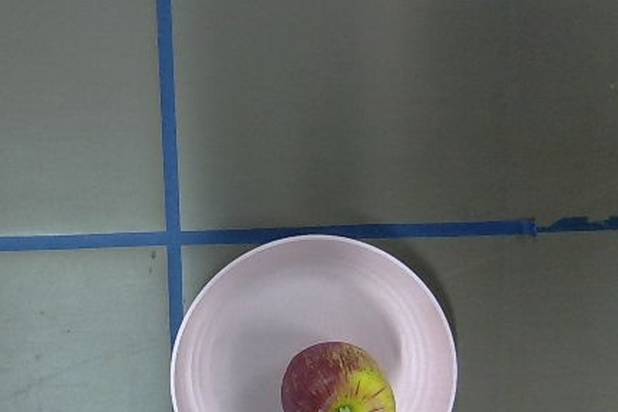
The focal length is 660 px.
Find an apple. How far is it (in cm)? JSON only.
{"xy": [336, 391], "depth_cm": 41.1}
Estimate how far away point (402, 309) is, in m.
0.47
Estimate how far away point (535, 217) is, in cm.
47.2
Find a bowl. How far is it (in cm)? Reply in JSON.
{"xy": [297, 293], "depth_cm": 46.9}
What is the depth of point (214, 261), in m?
0.47
